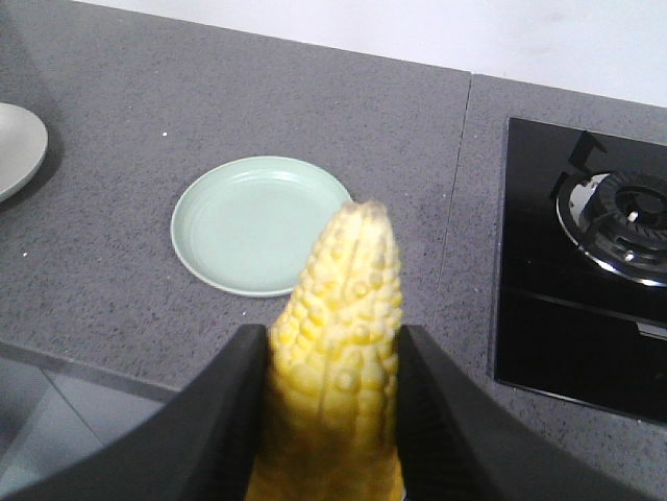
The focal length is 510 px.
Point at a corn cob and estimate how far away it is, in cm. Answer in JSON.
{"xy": [327, 443], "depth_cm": 10.1}
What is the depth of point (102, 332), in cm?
48.9
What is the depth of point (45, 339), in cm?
48.2
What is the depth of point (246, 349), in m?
0.10
